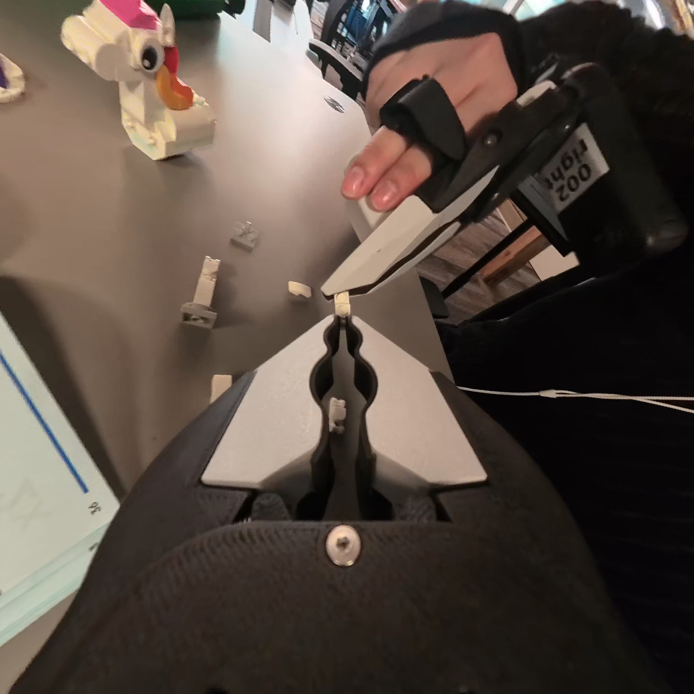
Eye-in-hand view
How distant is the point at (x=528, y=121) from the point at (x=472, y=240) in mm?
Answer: 3142
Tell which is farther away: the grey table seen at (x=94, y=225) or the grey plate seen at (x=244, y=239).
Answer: grey plate
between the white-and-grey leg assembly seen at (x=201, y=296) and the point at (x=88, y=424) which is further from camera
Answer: white-and-grey leg assembly seen at (x=201, y=296)
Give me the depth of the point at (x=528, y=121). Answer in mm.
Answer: 126
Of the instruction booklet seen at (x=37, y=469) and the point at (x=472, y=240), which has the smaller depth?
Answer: instruction booklet seen at (x=37, y=469)
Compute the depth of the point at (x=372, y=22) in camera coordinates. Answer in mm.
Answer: 3766
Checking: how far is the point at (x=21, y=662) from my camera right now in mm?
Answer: 82
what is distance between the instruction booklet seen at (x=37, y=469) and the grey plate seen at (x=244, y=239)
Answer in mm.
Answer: 164
